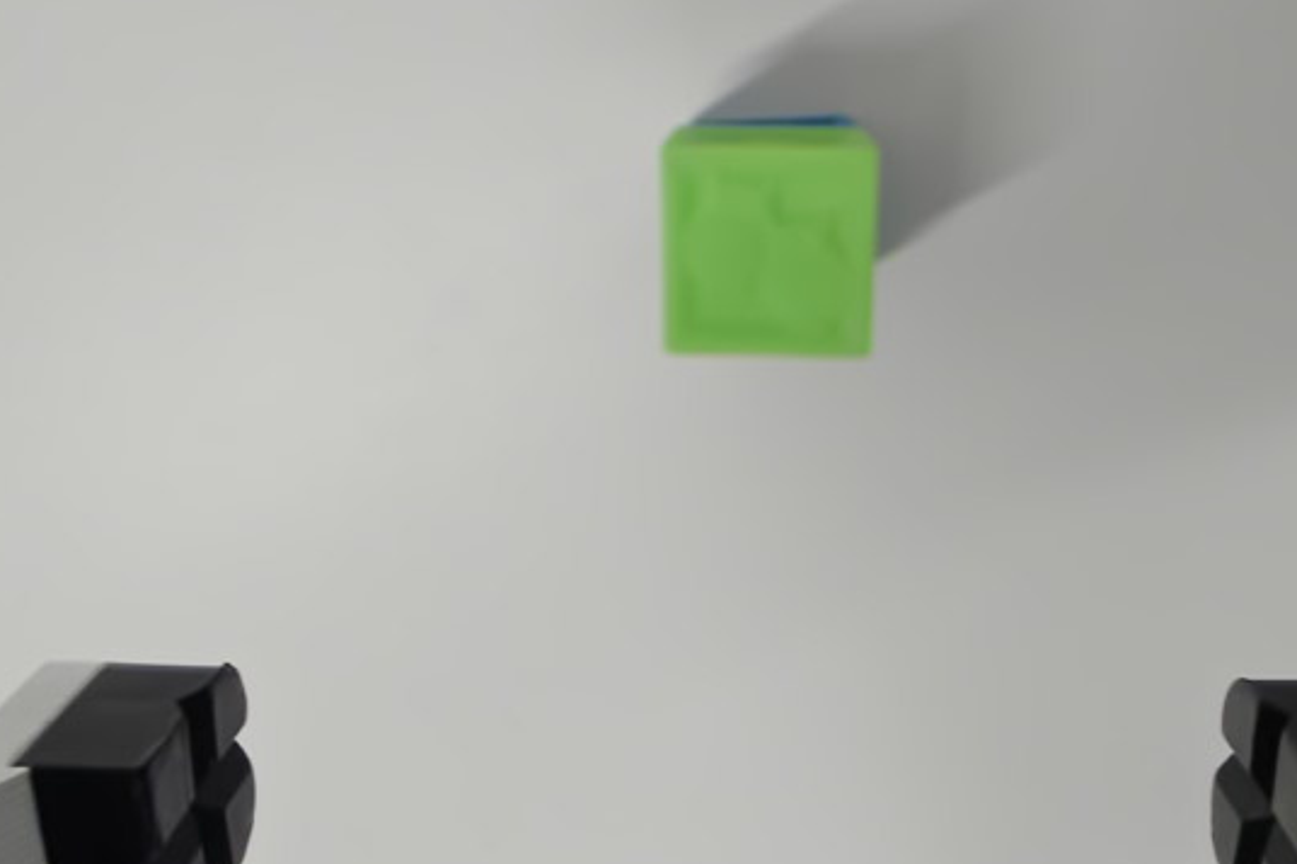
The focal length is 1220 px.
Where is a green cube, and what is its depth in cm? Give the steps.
Location: (770, 202)
Edges: (666, 239), (874, 239)
Apparent size = 874 - 666 = 208 px
Physical size ≈ 5.2 cm
Distance from the camera = focal length * physical size / apparent size = 1220 * 5.2 / 208 = 30.5 cm
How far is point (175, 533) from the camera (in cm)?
44.9
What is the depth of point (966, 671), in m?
0.460
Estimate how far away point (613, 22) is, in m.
0.395
